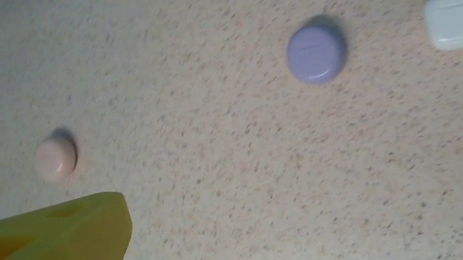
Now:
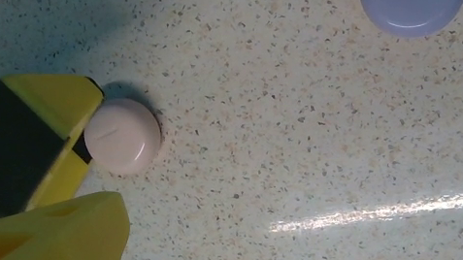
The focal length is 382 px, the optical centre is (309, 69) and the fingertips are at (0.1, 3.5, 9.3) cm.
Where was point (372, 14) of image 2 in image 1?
[291, 67]
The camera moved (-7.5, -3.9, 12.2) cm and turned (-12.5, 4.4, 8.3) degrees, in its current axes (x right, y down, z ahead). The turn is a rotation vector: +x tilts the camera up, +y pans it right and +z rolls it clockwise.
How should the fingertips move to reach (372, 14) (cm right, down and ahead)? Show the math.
Match in image 1: (291, 67)
Lens distortion: small
Without the rotation = (291, 67) rotated by (12.5, -4.4, -8.3) degrees = (254, -13)
Parallax in x = 254 − 372 = -118 px
Pixels from centre = 254 − 309 = -55 px
Depth = (focal length × move right − pixels from centre × move ahead) ÷ parallax = (382 × (-7.5) − (-55) × 12.2) ÷ (-118) = (-2865 − (-671)) ÷ (-118) = -2194 ÷ (-118) = 18.6 cm
Right of the camera = (x − centre x) × depth ÷ focal length = (372 − 309) × 18.6 ÷ 382 = 3.1 cm
Down from the camera = (y − centre y) × depth ÷ focal length = (14 − 69) × 18.6 ÷ 382 = -2.7 cm
From the fingertips = (right, down, depth) − fingertips = (3.1, -2.7, 18.6) − (0.1, 3.5, 9.3) = (3.0, -6.2, 9.3) cm
Between the fingers? no
